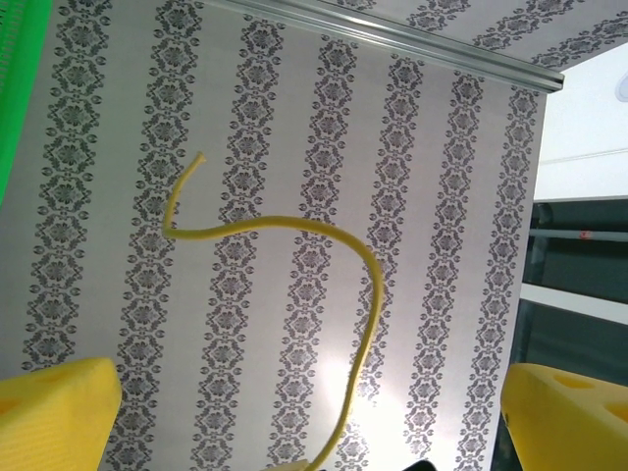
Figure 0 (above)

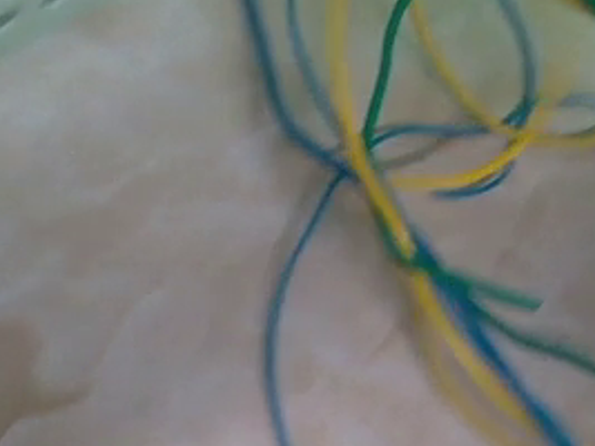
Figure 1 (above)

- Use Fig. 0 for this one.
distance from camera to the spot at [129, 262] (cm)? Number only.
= 61.2
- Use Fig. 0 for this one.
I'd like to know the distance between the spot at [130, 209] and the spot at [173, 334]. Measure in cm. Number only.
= 21.3
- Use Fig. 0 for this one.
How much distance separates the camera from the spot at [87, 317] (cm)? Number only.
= 60.0
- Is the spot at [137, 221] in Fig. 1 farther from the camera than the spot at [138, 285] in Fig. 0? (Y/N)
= N.
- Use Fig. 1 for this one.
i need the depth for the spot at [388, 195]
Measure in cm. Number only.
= 25.3
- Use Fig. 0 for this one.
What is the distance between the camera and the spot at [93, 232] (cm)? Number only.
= 59.5
